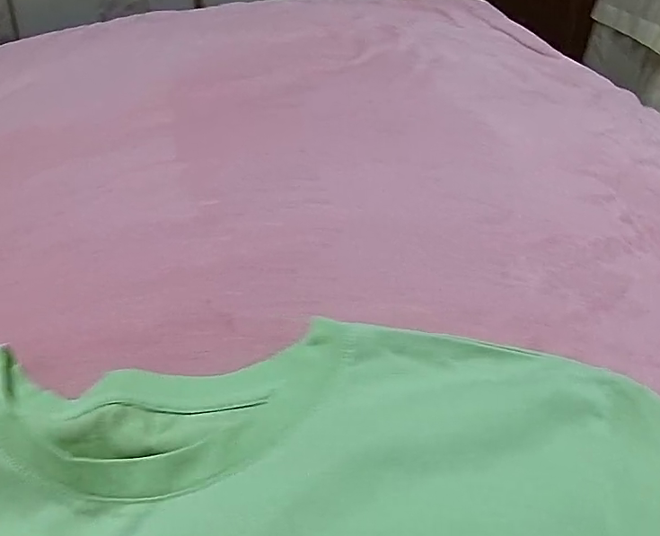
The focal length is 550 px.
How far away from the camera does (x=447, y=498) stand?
191mm

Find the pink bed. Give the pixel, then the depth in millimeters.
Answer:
(261,162), 424 millimeters

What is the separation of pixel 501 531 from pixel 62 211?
363 millimetres

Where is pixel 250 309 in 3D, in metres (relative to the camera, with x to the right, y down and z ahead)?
(-0.041, 0.021, 0.283)

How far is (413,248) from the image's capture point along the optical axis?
326 mm

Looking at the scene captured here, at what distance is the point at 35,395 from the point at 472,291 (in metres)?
0.23

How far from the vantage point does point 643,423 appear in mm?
212

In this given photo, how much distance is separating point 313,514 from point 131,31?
40.84 inches

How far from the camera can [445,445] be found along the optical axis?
0.21 metres

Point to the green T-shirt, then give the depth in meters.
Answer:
(306,521), 0.186 meters

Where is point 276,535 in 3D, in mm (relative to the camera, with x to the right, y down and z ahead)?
(-19, 95, 181)

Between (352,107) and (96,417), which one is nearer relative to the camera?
(96,417)

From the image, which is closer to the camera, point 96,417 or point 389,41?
point 96,417

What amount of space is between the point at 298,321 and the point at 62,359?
4.85 inches

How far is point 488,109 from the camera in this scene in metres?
0.53

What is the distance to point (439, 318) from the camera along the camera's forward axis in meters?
0.28

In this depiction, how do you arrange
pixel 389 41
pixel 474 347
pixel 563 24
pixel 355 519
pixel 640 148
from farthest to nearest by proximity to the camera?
1. pixel 563 24
2. pixel 389 41
3. pixel 640 148
4. pixel 474 347
5. pixel 355 519

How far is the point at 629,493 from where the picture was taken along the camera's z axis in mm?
187

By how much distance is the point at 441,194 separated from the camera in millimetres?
381
